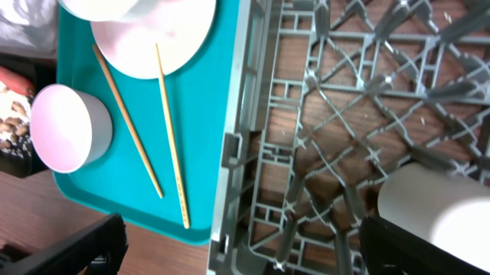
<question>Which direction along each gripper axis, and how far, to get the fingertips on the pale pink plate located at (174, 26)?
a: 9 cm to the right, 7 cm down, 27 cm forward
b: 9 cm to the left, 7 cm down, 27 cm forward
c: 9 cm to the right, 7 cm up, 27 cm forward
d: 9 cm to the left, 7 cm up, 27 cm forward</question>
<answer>d</answer>
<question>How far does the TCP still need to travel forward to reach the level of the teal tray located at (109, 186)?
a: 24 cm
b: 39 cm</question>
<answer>a</answer>
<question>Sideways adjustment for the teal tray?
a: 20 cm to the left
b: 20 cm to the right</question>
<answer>a</answer>
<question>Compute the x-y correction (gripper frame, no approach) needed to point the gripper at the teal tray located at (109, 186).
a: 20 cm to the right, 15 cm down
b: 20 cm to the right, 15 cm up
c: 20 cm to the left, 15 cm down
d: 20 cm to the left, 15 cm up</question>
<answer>c</answer>
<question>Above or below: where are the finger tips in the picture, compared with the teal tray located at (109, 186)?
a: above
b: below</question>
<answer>b</answer>
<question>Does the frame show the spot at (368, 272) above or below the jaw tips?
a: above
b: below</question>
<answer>b</answer>
